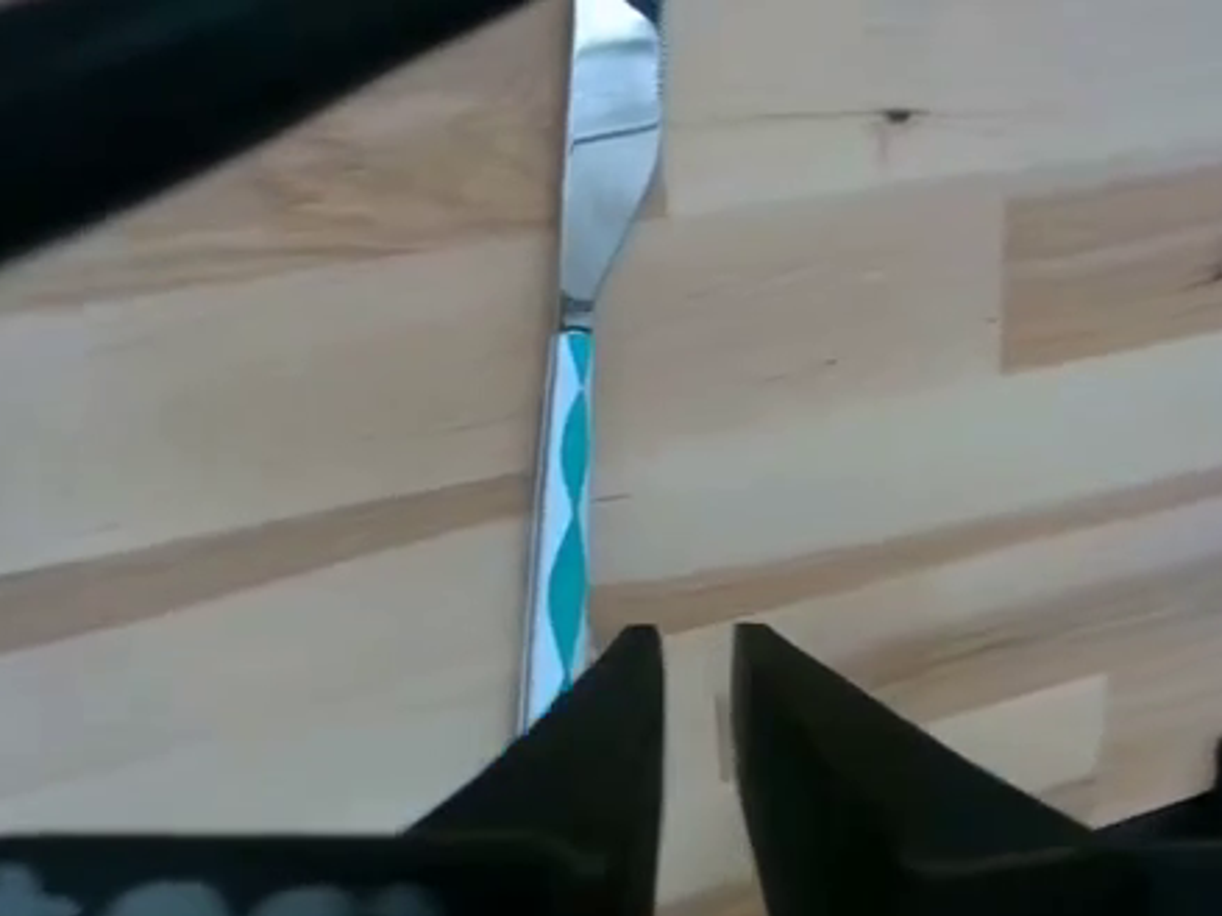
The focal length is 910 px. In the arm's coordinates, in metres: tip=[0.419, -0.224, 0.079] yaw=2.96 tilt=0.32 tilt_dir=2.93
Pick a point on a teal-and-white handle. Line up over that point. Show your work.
Teal-and-white handle: at (560, 477)
Spot straight below the gripper: (556, 481)
Gap right in the picture ≈ 0.001 m
Gap up in the picture ≈ 0.000 m
Picture right, in the arm's axes = (cos(yaw), sin(yaw)) = (cos(2.96), sin(2.96)) = (-0.984, 0.181)
Picture up, in the arm's axes = (-sin(yaw), cos(yaw)) = (-0.181, -0.984)
Move = gap right × picture right + gap up × picture up = 0.001 × (-0.984, 0.181) + 0.000 × (-0.181, -0.984) = (-0.001, 0.000) m
New position = tip + move = (0.419, -0.224) + (-0.001, 0.000) = (0.418, -0.224) m
Length of the move = √((-0.001)² + 0.000²) = 0.001 m
Already lined up (within 0.02 m)? 0.001 < 0.02, so yes
